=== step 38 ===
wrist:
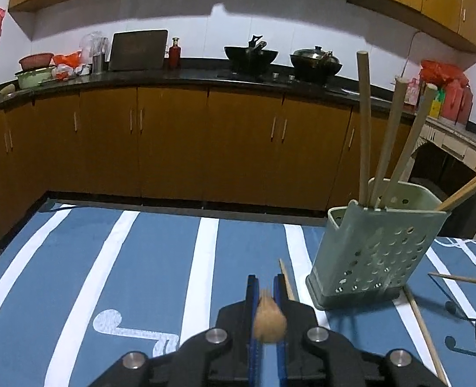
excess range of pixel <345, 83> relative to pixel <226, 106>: 1.4 ft
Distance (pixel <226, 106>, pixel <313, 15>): 3.3 ft
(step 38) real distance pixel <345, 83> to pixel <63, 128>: 6.3 ft
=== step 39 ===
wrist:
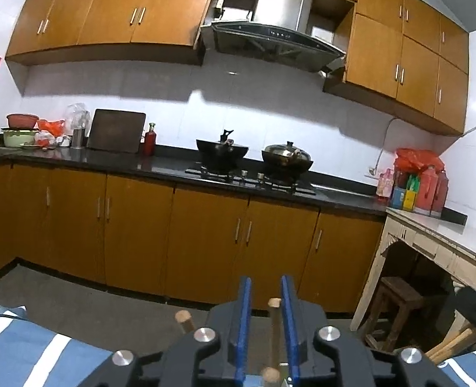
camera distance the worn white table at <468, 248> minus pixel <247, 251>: -2.3 ft
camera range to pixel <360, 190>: 6.3 ft
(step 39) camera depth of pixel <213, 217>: 4.4 ft
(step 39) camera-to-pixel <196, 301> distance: 4.8 ft
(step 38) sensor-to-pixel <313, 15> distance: 5.0 ft
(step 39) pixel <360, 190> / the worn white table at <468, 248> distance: 4.1 ft
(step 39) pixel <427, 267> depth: 4.4 ft
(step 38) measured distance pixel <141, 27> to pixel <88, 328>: 6.5 ft
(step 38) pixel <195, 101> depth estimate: 4.3 ft
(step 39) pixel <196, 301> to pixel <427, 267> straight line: 4.8 ft
